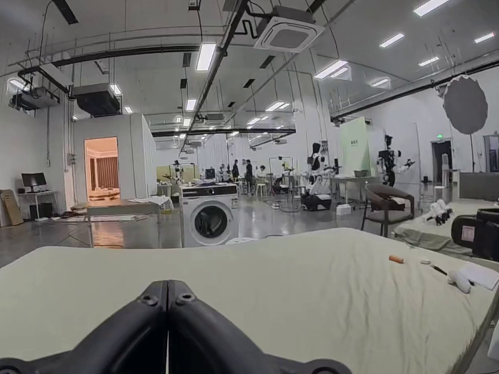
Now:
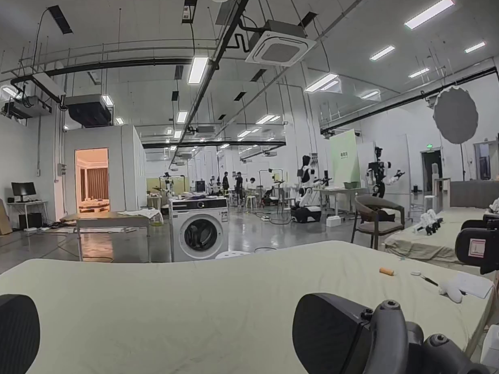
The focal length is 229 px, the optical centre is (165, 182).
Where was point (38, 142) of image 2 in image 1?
[47, 133]
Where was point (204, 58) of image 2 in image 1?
[212, 44]
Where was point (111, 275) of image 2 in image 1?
[122, 261]
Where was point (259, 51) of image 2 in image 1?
[267, 37]
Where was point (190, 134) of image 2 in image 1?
[199, 122]
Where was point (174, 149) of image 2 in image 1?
[183, 137]
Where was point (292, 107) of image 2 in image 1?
[302, 94]
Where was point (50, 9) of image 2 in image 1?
[55, 0]
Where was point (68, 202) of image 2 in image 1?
[78, 192]
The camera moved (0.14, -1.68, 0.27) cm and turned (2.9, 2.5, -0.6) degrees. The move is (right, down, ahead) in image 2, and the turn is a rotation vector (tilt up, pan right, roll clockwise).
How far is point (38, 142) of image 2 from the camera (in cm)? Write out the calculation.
In image 1: (47, 133)
Lens distortion: too large to triangulate
Estimated depth ≈ 635.6 cm
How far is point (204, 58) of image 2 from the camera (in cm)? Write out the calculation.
In image 1: (212, 44)
Lens distortion: too large to triangulate
Estimated depth ≈ 396.0 cm
